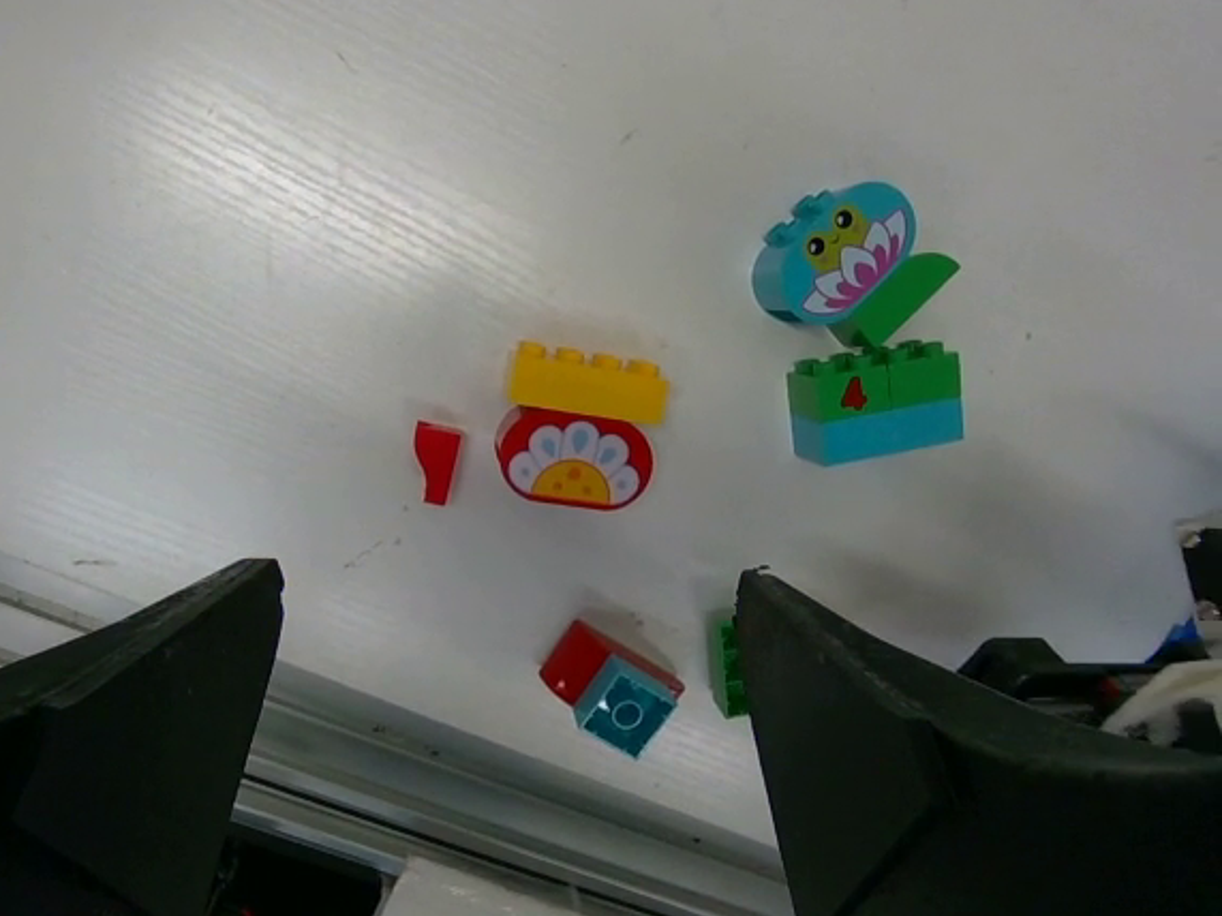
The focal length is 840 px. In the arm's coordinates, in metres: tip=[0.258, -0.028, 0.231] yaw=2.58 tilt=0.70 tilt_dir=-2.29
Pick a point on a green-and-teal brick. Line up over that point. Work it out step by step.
Green-and-teal brick: at (876, 399)
Where the gripper would land: (460, 435)
Gap right in the image: about 0.173 m
Gap up in the image: about 0.016 m
Image right, in the arm's axes = (cos(yaw), sin(yaw)) = (cos(2.58), sin(2.58)) = (-0.846, 0.533)
Image up, in the arm's axes = (-sin(yaw), cos(yaw)) = (-0.533, -0.846)
Move = gap right * image right + gap up * image up = 0.173 * (-0.846, 0.533) + 0.016 * (-0.533, -0.846) = (-0.155, 0.079) m
Goal = tip + move = (0.258, -0.028) + (-0.155, 0.079) = (0.103, 0.051) m
Length of the move = sqrt((-0.155)^2 + 0.079^2) = 0.174 m
Lined up before the move (within 0.02 m)? 0.174 >= 0.02, so no
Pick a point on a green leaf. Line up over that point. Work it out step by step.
Green leaf: at (906, 298)
Where the gripper would land: (460, 435)
Gap right in the image: about 0.183 m
Gap up in the image: about 0.057 m
Image right, in the arm's axes = (cos(yaw), sin(yaw)) = (cos(2.58), sin(2.58)) = (-0.846, 0.533)
Image up, in the arm's axes = (-sin(yaw), cos(yaw)) = (-0.533, -0.846)
Move = gap right * image right + gap up * image up = 0.183 * (-0.846, 0.533) + 0.057 * (-0.533, -0.846) = (-0.185, 0.049) m
Goal = tip + move = (0.258, -0.028) + (-0.185, 0.049) = (0.073, 0.021) m
Length of the move = sqrt((-0.185)^2 + 0.049^2) = 0.191 m
Lined up before the move (within 0.02 m)? 0.191 >= 0.02, so no
